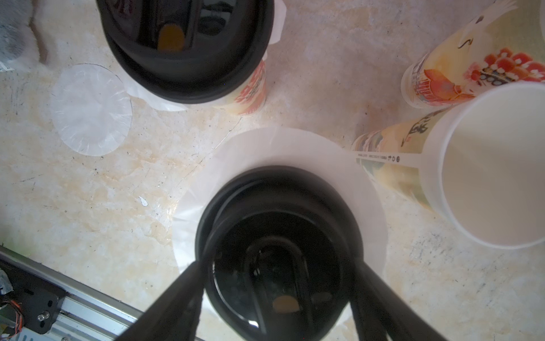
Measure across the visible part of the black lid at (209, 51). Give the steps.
Real span ≈ 7.6 cm
Opposite edges: (112, 51), (264, 51)
Span in pixels = 264 − 112 = 152 px
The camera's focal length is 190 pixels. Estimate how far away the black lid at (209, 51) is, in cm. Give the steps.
Depth = focal length × real span / span in pixels = 190 × 7.6 / 152 = 9.5 cm
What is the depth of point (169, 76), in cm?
9.2
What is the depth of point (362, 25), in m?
0.262
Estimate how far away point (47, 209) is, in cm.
28.8
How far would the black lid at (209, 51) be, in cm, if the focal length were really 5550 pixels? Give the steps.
Depth = focal length × real span / span in pixels = 5550 × 7.6 / 152 = 277.5 cm
